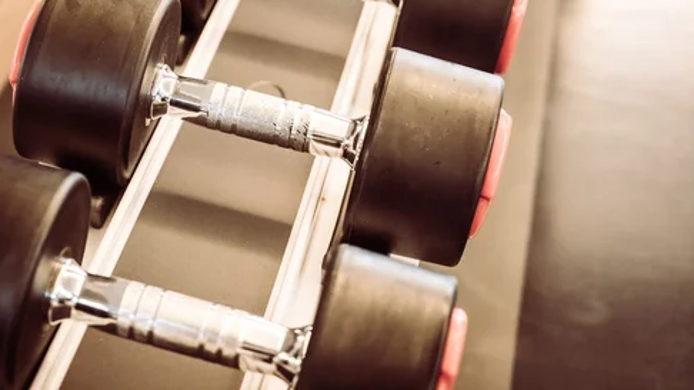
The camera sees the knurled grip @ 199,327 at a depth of 86cm.
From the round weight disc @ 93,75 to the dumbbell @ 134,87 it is 3cm.
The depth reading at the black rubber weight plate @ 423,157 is 90cm.
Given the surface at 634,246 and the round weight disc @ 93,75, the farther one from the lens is the surface at 634,246.
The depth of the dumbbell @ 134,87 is 92cm.
